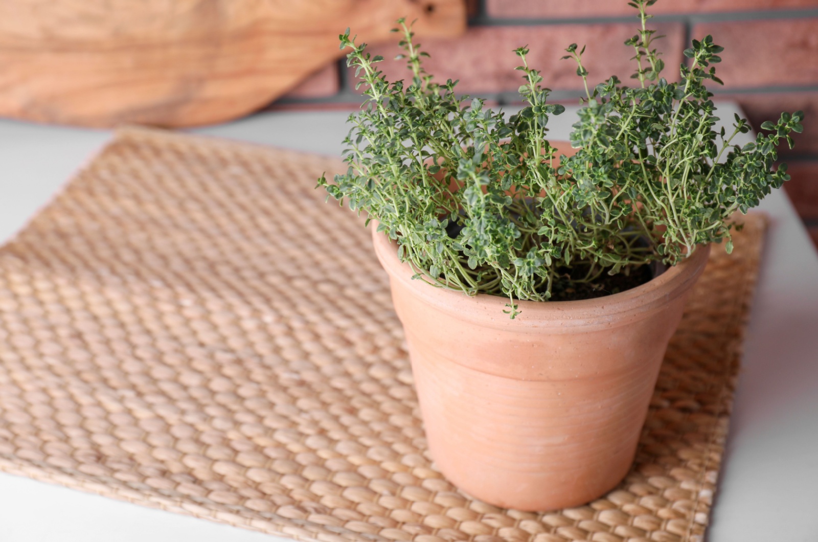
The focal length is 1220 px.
Input: How far are the terracotta pot at column 537, row 382 and the clay pot rim at column 546, row 311 from each other?
Output: 3.9 centimeters
Input: If I'm looking through this camera, how far away is the clay pot rim at column 546, row 311?
Output: 46.5 centimeters
